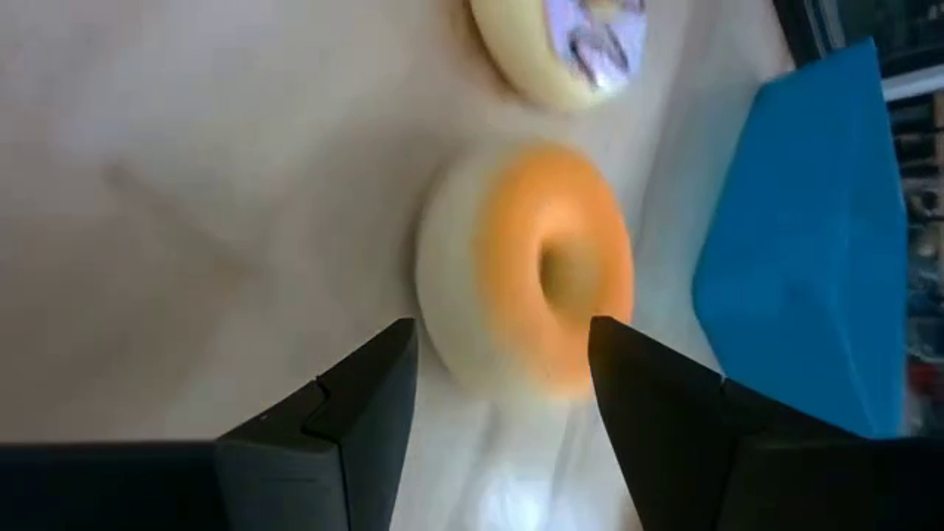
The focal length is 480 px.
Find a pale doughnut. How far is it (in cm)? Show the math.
Position in the image: (522, 250)
Opposite edges: (517, 143), (531, 398)
Size in pixels = sqrt((531 - 517)^2 + (398 - 143)^2) = 255 px
Real size: about 7.0 cm
Distance = focal length * real size / size in pixels = 480 * 7.0 / 255 = 13.2 cm
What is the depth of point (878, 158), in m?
0.377
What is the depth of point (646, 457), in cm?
8.1
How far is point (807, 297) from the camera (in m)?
0.219
